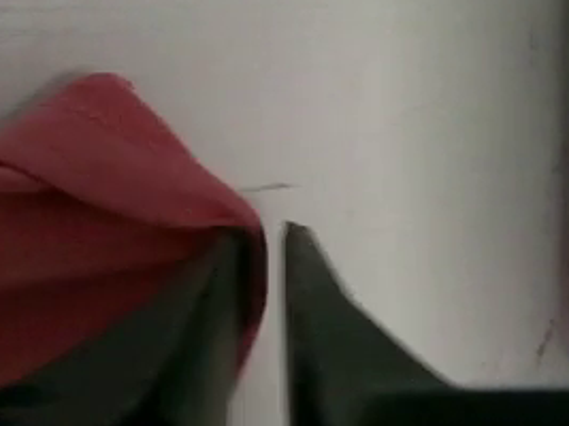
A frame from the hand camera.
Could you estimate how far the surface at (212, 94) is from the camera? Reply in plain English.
Somewhere near 6.4 inches.
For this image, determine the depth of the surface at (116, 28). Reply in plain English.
5.9 inches.
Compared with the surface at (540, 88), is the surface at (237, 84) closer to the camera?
yes
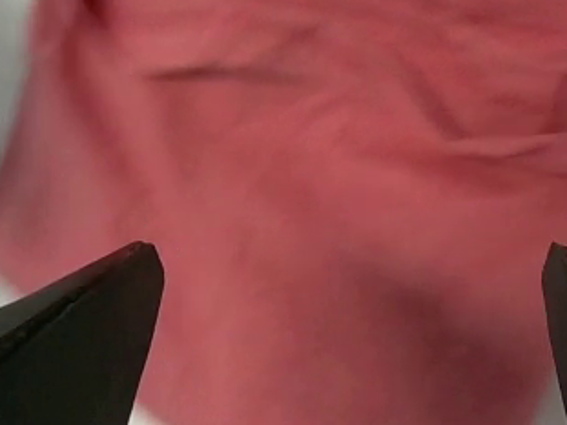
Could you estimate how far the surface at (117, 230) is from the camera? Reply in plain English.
Somewhere near 11.5 inches.
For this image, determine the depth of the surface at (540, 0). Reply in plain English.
8.7 inches.
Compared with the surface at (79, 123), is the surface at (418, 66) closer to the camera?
yes
